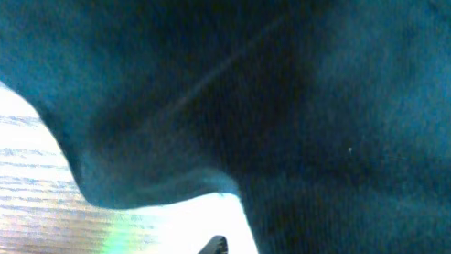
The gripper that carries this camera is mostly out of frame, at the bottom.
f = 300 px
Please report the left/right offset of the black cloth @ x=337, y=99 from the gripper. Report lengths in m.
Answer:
Right: 0.019 m
